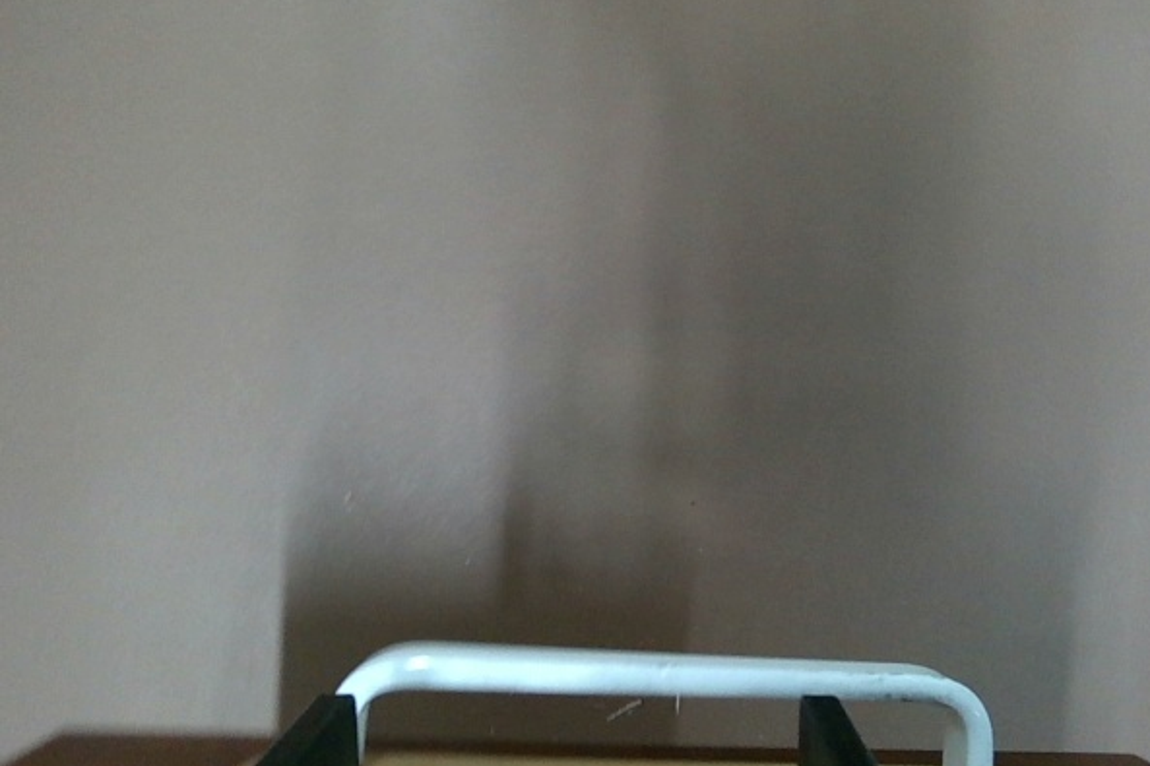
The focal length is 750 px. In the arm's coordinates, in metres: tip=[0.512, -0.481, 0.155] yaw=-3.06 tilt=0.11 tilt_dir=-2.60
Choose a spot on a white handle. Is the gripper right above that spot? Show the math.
White handle: pixel (412, 666)
Going straight down, the gripper lands at: (566, 559)
Error right in the picture ~ -0.041 m
Error up in the picture ~ 0.002 m
Picture right, in the arm's axes = (cos(yaw), sin(yaw)) = (cos(-3.06), sin(-3.06)) = (-0.997, -0.082)
Picture up, in the arm's axes = (-sin(yaw), cos(yaw)) = (0.082, -0.997)
Move = error right * picture right + error up * picture up = -0.041 * (-0.997, -0.082) + 0.002 * (0.082, -0.997) = (0.041, 0.001) m
Goal = tip + move = (0.512, -0.481) + (0.041, 0.001) = (0.553, -0.480) m
Distance to move = sqrt(0.041**2 + 0.001**2) = 0.041 m
Lined up (within 0.02 m)? 0.041 >= 0.02, so no
